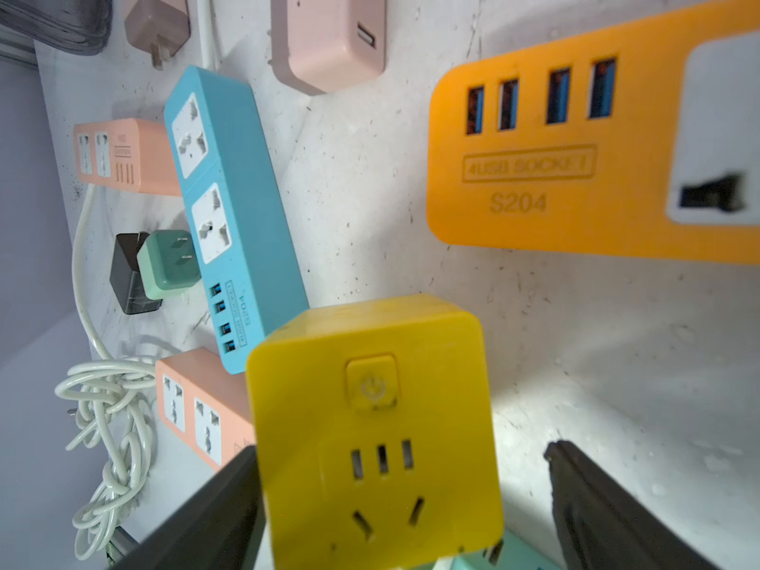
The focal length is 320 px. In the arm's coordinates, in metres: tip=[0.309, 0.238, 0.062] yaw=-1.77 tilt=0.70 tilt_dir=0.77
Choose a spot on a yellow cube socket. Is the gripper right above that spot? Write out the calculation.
Yellow cube socket: pixel (372, 424)
Going straight down, the gripper lands at: (406, 461)
Error right in the image ≈ 0.006 m (as if seen from straight overhead; perspective puts the point's pixel left of the landing spot)
Error up in the image ≈ 0.022 m
Image right, in the arm's axes = (cos(yaw), sin(yaw)) = (cos(-1.77), sin(-1.77)) = (-0.198, -0.980)
Image up, in the arm's axes = (-sin(yaw), cos(yaw)) = (0.980, -0.198)
Move = error right × image right + error up × image up = 0.006 × (-0.198, -0.980) + 0.022 × (0.980, -0.198) = (0.020, -0.010) m
New position = tip + move = (0.309, 0.238) + (0.020, -0.010) = (0.329, 0.228) m
Length of the move = √(0.020² + (-0.010)²) = 0.022 m
Lined up (within 0.02 m)? 0.022 ≥ 0.02, so no
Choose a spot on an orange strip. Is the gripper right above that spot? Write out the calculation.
Orange strip: pixel (545, 163)
Going straight down, the gripper lands at: (406, 461)
Error right in the image ≈ 0.032 m
Error up in the image ≈ 0.080 m
Image right, in the arm's axes = (cos(yaw), sin(yaw)) = (cos(-1.77), sin(-1.77)) = (-0.198, -0.980)
Image up, in the arm's axes = (-sin(yaw), cos(yaw)) = (0.980, -0.198)
Move = error right × image right + error up × image up = 0.032 × (-0.198, -0.980) + 0.080 × (0.980, -0.198) = (0.072, -0.047) m
New position = tip + move = (0.309, 0.238) + (0.072, -0.047) = (0.381, 0.191) m
Length of the move = √(0.072² + (-0.047)²) = 0.086 m
Lined up (within 0.02 m)? 0.086 ≥ 0.02, so no
